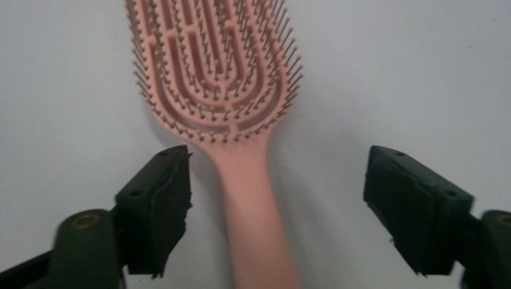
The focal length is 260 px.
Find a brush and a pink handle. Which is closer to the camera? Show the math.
Brush: at (218, 69), depth ~ 12.3 cm
Pink handle: at (265, 271), depth ~ 8.8 cm
Comparison: 8.8 < 12.3
Answer: pink handle
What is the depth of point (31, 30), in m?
0.13
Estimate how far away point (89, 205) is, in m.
0.12
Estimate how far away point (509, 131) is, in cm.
15.5
